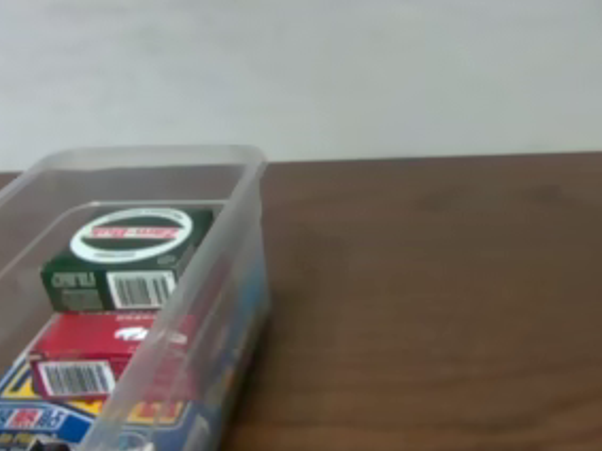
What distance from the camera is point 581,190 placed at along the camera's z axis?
0.522 meters

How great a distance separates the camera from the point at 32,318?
0.389 m

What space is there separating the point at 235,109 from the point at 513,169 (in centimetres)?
24.2

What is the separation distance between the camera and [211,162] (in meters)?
0.395

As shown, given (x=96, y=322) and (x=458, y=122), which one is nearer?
(x=96, y=322)

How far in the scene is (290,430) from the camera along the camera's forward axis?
0.338 m

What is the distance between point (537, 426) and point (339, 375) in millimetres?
108

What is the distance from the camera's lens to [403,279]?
0.443 m

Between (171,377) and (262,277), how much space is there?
0.143 meters

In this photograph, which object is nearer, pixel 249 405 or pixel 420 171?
pixel 249 405

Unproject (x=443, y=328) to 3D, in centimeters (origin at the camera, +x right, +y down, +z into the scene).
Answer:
(8.3, 6.0, 39.2)

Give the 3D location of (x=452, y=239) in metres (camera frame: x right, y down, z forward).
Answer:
(0.108, 0.010, 0.479)

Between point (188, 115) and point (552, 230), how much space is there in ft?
1.066

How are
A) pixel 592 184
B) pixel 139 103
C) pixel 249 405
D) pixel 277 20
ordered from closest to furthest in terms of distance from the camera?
pixel 249 405 < pixel 592 184 < pixel 277 20 < pixel 139 103

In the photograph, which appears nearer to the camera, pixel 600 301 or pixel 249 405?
pixel 249 405

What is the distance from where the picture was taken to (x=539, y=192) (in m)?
0.527

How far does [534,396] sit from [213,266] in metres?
0.170

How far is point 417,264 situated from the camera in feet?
1.498

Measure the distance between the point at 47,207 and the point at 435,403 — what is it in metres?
0.236

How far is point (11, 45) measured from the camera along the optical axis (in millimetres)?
621

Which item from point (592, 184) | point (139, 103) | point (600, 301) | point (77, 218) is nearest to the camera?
point (600, 301)

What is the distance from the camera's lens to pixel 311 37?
564 millimetres

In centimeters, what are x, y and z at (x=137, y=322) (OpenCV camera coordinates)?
(-7.0, 4.3, 31.8)
